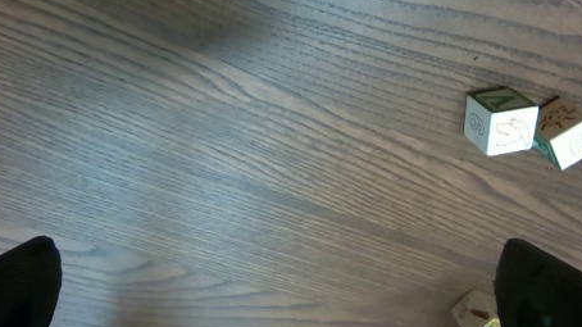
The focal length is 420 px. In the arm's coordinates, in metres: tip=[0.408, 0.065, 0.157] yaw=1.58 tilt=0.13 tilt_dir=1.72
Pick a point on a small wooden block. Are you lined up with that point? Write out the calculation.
Small wooden block: at (568, 140)
Where the gripper would land: (236, 53)
Offset right in the picture ≈ 0.206 m
Offset up in the picture ≈ -0.053 m
Picture right, in the arm's axes = (cos(yaw), sin(yaw)) = (cos(1.58), sin(1.58)) = (-0.009, 1.000)
Picture up, in the arm's axes = (-sin(yaw), cos(yaw)) = (-1.000, -0.009)
Move = offset right × picture right + offset up × picture up = 0.206 × (-0.009, 1.000) + (-0.053) × (-1.000, -0.009) = (0.051, 0.206) m
Target = tip + move = (0.408, 0.065) + (0.051, 0.206) = (0.459, 0.271) m
Distance to move = √(0.051² + 0.206²) = 0.212 m
Lined up (within 0.02 m)? 0.212 ≥ 0.02, so no
